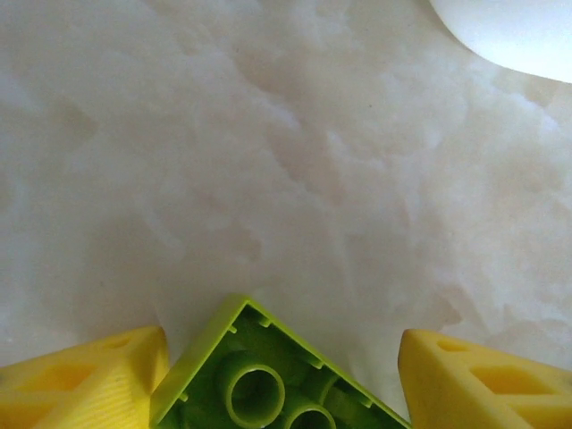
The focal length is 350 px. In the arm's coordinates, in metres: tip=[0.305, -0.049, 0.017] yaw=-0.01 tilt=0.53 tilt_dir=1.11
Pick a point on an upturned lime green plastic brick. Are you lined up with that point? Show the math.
Upturned lime green plastic brick: pixel (259, 381)
Spot straight below the gripper: (279, 341)
Offset right in the image: about -0.006 m
Offset up in the image: about -0.009 m
Image right, in the arm's axes = (cos(yaw), sin(yaw)) = (cos(-0.01), sin(-0.01)) = (1.000, -0.010)
Image up, in the arm's axes = (-sin(yaw), cos(yaw)) = (0.010, 1.000)
Move = offset right * image right + offset up * image up = -0.006 * (1.000, -0.010) + (-0.009) * (0.010, 1.000) = (-0.006, -0.009) m
New position = tip + move = (0.305, -0.049) + (-0.006, -0.009) = (0.299, -0.058) m
Length of the move = sqrt((-0.006)^2 + (-0.009)^2) = 0.011 m
Lined up (within 0.02 m)? 0.011 < 0.02, so yes
